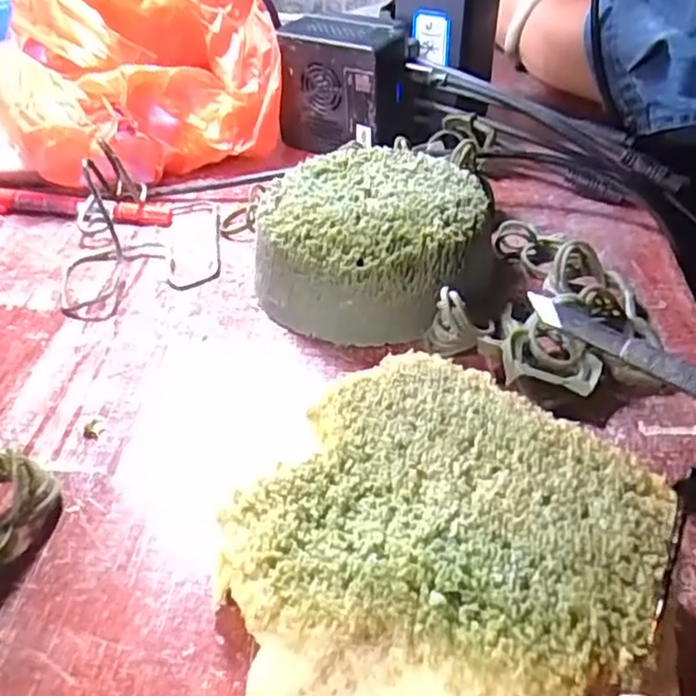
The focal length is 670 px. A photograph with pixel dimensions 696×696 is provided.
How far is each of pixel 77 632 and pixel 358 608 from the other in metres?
0.093

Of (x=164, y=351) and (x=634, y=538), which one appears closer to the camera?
(x=634, y=538)

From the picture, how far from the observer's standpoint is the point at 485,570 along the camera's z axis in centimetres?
15.8

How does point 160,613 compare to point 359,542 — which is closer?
point 359,542

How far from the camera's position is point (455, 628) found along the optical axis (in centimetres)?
15.1

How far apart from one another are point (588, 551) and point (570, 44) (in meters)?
0.466

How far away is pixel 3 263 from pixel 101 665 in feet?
0.759

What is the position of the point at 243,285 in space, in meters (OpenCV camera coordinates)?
(-0.050, -0.030, 0.323)

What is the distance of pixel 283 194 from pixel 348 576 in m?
0.192

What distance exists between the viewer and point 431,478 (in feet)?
0.590

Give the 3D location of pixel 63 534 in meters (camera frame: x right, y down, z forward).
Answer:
(-0.092, 0.060, 0.221)

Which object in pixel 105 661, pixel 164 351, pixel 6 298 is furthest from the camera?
pixel 6 298

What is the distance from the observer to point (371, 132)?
15.61 inches

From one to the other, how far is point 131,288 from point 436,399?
188mm

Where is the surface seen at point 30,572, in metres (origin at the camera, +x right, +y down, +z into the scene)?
(-0.097, 0.069, 0.210)

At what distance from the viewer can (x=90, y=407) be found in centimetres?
26.4

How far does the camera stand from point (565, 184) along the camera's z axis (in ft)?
1.254

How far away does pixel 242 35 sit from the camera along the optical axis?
15.91 inches

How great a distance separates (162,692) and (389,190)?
0.207 m

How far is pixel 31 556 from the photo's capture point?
0.705 feet

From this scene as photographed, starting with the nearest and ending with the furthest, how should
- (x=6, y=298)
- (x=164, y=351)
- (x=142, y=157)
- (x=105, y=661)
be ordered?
(x=105, y=661)
(x=164, y=351)
(x=6, y=298)
(x=142, y=157)

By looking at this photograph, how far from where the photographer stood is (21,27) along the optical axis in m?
0.399

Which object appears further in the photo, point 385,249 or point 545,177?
point 545,177
